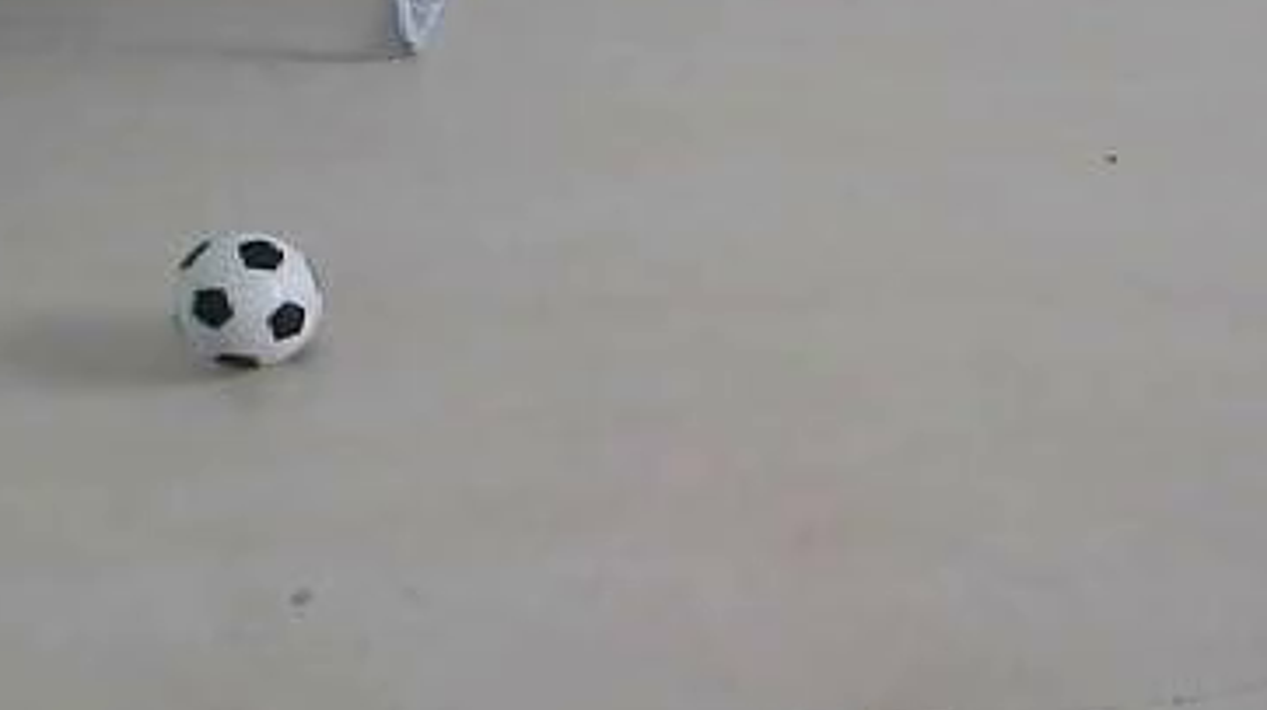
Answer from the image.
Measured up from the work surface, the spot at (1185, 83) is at 0.0 centimetres.
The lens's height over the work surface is 26.5 centimetres.
